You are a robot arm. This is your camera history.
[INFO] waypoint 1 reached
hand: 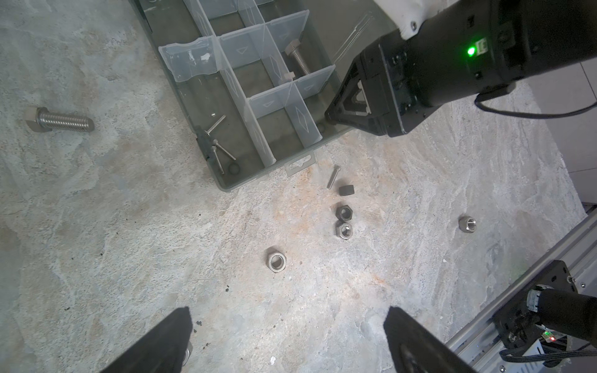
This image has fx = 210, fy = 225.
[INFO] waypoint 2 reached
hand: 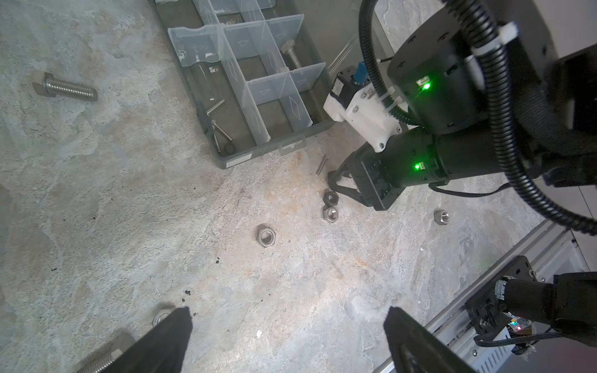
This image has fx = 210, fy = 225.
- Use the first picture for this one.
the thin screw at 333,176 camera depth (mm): 307
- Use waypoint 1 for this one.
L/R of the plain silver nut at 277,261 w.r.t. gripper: left
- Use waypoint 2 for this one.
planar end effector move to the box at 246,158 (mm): left: 54; up: 7
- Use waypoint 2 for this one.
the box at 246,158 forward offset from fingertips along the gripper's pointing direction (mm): 205
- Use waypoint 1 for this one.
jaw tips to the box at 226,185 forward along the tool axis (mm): 180
